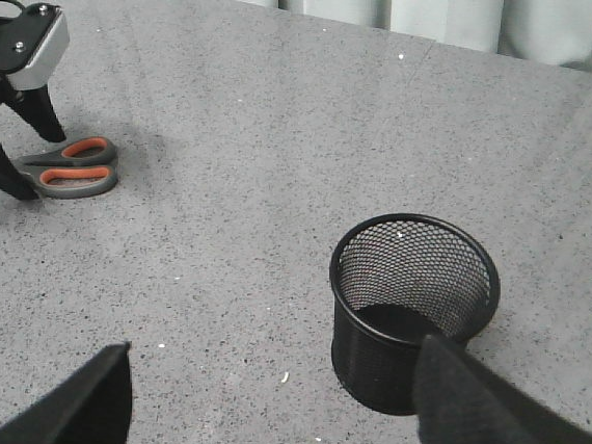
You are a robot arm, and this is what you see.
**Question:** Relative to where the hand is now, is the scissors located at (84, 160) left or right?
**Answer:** Looks like left.

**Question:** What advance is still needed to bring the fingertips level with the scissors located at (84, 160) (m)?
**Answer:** Something like 0.375 m.

